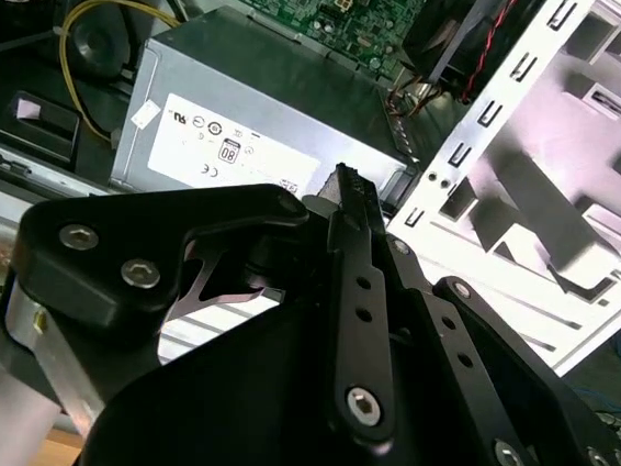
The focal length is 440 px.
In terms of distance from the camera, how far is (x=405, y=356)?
92mm

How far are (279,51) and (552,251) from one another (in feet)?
0.719

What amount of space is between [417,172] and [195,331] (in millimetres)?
356

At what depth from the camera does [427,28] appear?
0.238 m

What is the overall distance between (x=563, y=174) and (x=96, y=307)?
0.400 meters

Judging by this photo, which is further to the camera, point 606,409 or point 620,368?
point 606,409

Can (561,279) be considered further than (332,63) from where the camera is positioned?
Yes

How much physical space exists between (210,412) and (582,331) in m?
0.534

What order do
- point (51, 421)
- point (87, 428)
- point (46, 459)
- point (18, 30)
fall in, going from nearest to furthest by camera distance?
point (87, 428), point (18, 30), point (51, 421), point (46, 459)

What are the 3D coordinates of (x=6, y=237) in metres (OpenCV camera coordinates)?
(-0.313, 0.005, 0.447)

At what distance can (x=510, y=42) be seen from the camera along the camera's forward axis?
17.3 cm

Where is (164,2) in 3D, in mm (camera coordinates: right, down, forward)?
(-106, -167, 310)

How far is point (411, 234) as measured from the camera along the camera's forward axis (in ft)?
0.723

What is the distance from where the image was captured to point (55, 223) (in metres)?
0.078

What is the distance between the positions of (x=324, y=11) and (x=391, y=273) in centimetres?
24.6

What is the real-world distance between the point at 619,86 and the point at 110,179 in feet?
1.215

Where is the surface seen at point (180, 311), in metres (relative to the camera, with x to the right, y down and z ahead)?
(-0.029, 0.017, 0.098)

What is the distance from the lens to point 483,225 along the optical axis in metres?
0.395

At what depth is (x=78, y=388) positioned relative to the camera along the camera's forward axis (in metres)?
0.071

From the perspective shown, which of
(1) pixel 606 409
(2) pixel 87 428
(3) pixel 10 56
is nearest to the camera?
(2) pixel 87 428

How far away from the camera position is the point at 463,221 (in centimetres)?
40.8

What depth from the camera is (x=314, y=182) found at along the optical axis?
222 mm

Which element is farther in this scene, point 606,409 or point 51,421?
point 606,409
